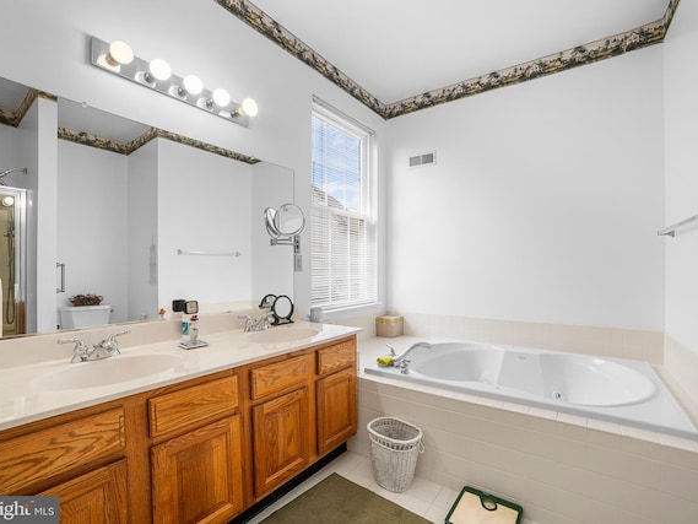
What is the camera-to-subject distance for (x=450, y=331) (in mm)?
3002

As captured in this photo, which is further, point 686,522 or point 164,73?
point 164,73

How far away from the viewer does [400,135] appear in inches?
131

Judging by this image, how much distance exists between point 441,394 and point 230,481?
1110 millimetres

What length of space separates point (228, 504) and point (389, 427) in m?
0.96

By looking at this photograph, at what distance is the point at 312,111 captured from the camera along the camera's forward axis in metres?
2.67

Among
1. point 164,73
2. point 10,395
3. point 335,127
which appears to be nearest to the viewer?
point 10,395

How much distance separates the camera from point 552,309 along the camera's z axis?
2567 millimetres

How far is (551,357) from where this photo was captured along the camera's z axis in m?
2.42

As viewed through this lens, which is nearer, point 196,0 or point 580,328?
point 196,0

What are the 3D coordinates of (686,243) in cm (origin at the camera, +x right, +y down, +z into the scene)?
(186, -10, 180)

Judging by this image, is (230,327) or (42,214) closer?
(42,214)

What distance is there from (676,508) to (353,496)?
1.39m

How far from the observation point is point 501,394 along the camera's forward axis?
5.81ft

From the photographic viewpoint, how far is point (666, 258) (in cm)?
215

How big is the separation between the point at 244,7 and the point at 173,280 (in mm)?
1688

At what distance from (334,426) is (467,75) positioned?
9.39 ft

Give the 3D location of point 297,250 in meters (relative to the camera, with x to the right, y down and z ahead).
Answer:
(-0.36, -0.08, 2.47)

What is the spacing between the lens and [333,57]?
2.65 metres

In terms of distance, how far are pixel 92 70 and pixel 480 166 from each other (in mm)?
2582

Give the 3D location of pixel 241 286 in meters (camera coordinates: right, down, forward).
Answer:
(-0.65, 0.15, 2.12)

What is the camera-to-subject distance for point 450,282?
3.03 metres

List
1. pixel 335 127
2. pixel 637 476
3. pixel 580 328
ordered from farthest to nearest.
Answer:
pixel 335 127 → pixel 580 328 → pixel 637 476
